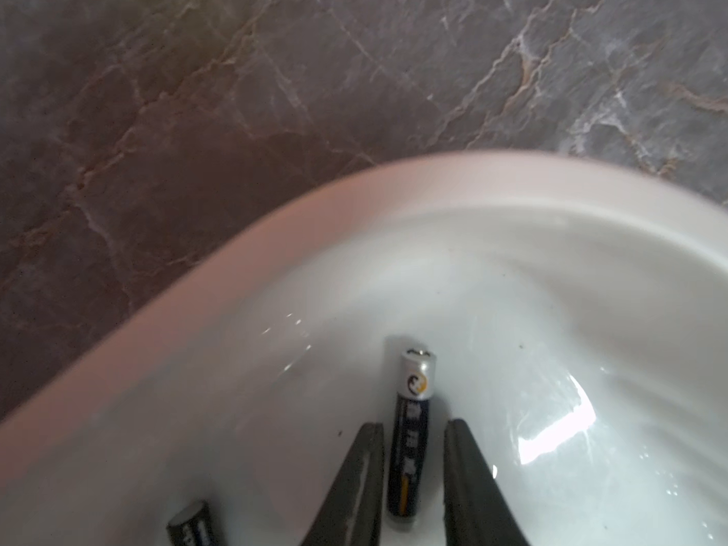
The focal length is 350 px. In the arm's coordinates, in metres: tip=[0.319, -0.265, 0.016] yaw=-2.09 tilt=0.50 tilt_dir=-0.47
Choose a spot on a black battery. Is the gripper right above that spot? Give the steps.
Black battery: pixel (415, 395)
Where the gripper would land: (414, 436)
Offset right in the image ≈ 0.001 m
Offset up in the image ≈ 0.011 m
Image right, in the arm's axes = (cos(yaw), sin(yaw)) = (cos(-2.09), sin(-2.09)) = (-0.496, -0.868)
Image up, in the arm's axes = (-sin(yaw), cos(yaw)) = (0.868, -0.496)
Move = offset right · image right + offset up · image up = 0.001 · (-0.496, -0.868) + 0.011 · (0.868, -0.496) = (0.009, -0.006) m
Target = tip + move = (0.319, -0.265) + (0.009, -0.006) = (0.328, -0.271) m
Distance to move = √(0.009² + (-0.006)²) = 0.011 m
Lined up (within 0.02 m)? 0.011 < 0.02, so yes
